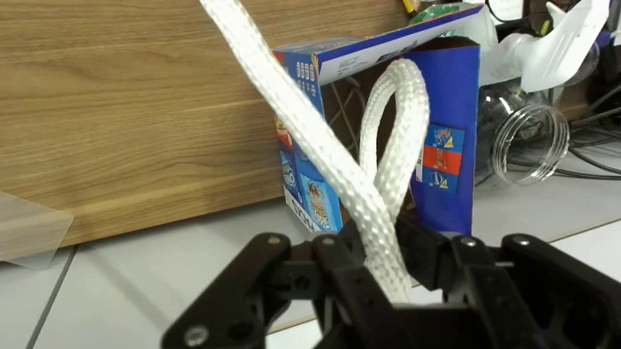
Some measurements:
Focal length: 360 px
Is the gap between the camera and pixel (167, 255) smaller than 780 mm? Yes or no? Yes
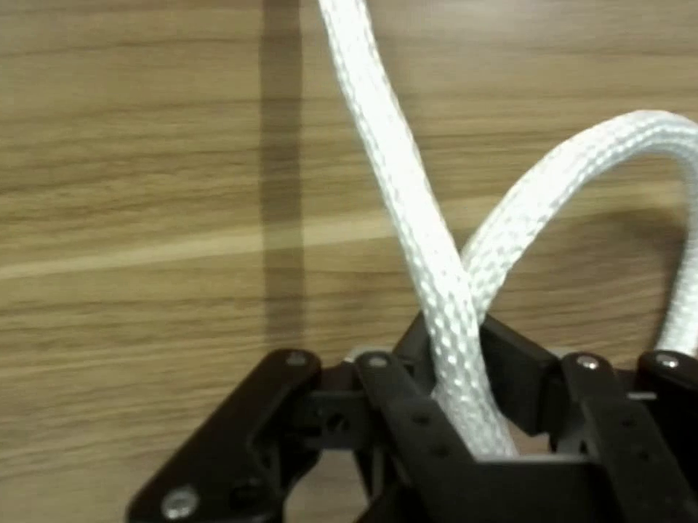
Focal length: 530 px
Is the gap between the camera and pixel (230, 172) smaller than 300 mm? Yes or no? Yes
